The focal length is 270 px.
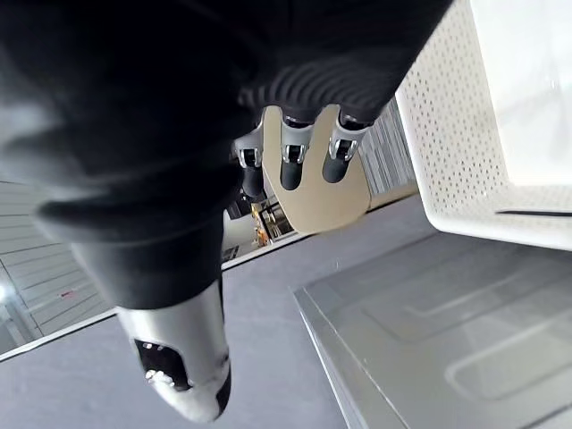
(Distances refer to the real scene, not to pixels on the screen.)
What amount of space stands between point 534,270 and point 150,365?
0.475 m

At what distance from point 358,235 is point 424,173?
0.266m

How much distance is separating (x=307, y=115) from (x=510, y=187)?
40.6 centimetres

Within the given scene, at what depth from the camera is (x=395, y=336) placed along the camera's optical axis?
1.157 ft

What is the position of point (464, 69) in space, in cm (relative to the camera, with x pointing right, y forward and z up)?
(26.8, 38.7, 22.5)

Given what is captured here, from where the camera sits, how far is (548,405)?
0.199 metres

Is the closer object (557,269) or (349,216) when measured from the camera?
(557,269)

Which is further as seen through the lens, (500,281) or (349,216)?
(349,216)

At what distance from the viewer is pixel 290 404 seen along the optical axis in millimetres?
759

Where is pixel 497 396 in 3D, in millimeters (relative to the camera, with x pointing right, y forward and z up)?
(185, 224, -145)

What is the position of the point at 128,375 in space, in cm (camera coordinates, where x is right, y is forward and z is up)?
(-37.5, 66.9, -37.7)

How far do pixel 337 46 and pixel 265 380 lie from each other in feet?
2.726

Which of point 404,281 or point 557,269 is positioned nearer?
point 557,269

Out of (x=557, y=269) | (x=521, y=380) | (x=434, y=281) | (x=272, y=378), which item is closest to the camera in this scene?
(x=521, y=380)

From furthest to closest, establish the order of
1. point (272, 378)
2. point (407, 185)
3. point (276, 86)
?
1. point (272, 378)
2. point (407, 185)
3. point (276, 86)

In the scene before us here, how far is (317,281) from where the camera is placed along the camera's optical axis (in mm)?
682

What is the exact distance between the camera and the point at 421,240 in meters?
0.642

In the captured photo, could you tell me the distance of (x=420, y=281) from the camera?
46.1cm

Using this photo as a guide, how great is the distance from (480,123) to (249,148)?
0.410 metres

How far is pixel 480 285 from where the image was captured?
378mm

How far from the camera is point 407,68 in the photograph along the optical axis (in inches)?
3.01

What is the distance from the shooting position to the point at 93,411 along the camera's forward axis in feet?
2.192
